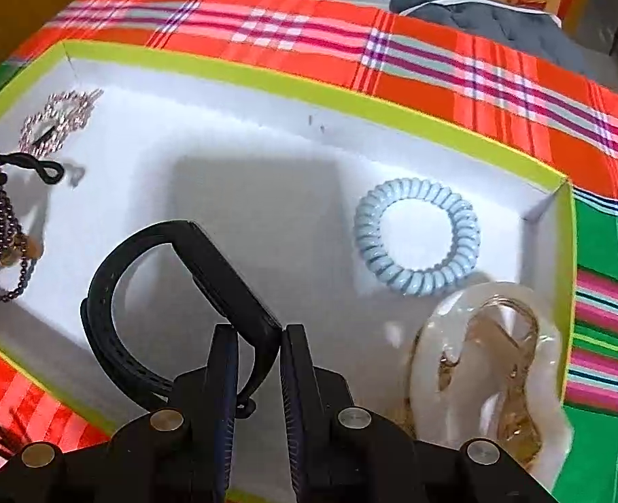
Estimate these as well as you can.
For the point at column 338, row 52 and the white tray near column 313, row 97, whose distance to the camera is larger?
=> The point at column 338, row 52
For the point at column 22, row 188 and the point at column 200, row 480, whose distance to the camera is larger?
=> The point at column 22, row 188
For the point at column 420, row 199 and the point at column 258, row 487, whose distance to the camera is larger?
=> The point at column 420, row 199
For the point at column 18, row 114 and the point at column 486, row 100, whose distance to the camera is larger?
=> The point at column 486, row 100
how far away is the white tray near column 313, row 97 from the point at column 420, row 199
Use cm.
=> About 6.5 centimetres
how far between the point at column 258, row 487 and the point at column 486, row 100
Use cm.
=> About 22.9 centimetres
